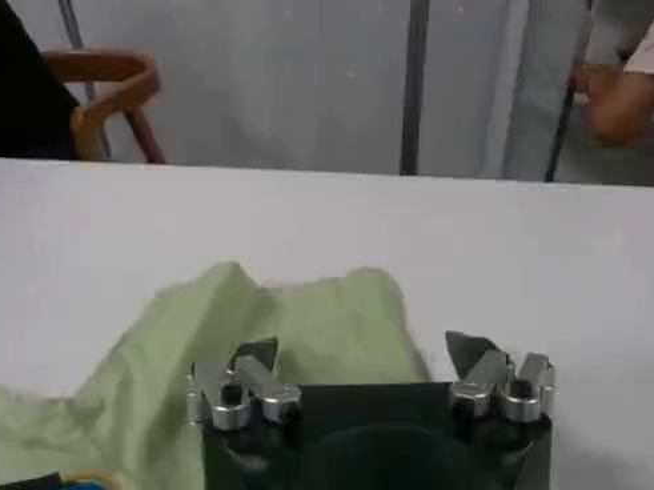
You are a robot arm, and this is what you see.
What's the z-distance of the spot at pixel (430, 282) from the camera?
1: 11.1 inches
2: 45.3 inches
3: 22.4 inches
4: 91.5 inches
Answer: 1: 11.1 inches
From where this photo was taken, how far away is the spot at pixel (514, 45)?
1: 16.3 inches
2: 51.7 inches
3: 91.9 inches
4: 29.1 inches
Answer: 2: 51.7 inches
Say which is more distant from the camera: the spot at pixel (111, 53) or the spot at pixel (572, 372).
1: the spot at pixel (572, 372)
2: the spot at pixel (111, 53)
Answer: 2: the spot at pixel (111, 53)
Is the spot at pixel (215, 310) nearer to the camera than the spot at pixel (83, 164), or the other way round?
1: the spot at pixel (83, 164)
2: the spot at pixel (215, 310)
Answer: 2: the spot at pixel (215, 310)
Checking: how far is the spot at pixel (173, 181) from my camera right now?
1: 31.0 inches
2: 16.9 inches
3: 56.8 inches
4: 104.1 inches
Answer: 2: 16.9 inches
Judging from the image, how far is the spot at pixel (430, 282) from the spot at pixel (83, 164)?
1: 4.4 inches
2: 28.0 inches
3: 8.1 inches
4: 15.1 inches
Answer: 4: 15.1 inches
